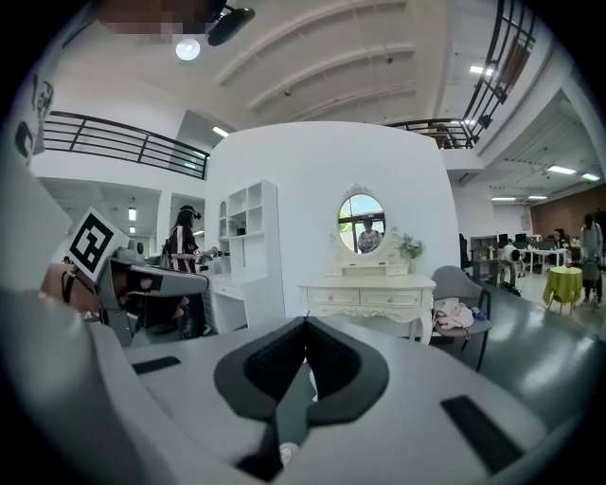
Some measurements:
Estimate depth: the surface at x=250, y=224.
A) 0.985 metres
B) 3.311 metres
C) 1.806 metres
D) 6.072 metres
C)
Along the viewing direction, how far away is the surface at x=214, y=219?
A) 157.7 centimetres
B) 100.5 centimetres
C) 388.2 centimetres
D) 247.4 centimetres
D)
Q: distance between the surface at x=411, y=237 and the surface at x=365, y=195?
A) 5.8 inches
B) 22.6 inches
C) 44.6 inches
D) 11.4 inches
B)
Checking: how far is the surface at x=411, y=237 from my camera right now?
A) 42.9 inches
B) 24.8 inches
A)
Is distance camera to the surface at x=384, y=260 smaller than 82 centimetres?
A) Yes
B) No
B)
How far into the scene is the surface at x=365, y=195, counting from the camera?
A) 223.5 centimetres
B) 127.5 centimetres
B)
